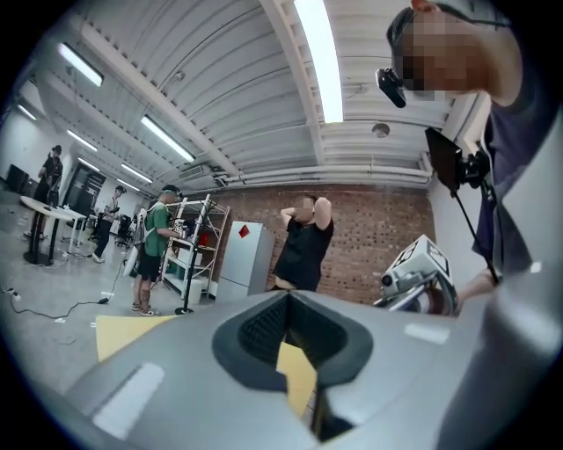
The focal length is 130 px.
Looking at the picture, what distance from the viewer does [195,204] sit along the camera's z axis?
255.8 centimetres

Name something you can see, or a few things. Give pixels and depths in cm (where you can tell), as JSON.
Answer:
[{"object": "green shirt", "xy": [155, 250]}, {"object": "red diamond label", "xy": [243, 232], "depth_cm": 181.6}]

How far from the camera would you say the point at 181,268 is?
2.341 metres

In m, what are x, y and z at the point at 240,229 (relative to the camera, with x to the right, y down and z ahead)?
(-0.628, 0.078, 1.844)

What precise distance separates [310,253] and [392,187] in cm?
209.5

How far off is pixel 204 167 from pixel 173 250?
2039 millimetres

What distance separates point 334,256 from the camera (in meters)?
1.884

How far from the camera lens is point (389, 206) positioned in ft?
5.890

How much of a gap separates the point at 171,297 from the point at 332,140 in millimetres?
3677

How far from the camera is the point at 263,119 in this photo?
5.272 ft

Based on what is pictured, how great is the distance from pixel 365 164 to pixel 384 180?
0.483 meters

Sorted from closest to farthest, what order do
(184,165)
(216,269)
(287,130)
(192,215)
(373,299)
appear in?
(373,299) → (287,130) → (216,269) → (184,165) → (192,215)

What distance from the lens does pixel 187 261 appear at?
201.1 centimetres

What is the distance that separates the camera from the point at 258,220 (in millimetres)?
2569

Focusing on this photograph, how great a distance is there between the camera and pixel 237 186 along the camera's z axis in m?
3.053

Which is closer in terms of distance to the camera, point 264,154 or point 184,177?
point 264,154

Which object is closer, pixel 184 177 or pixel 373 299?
pixel 373 299

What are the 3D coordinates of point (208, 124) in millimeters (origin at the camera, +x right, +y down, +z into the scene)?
(-1254, -1668, 1716)
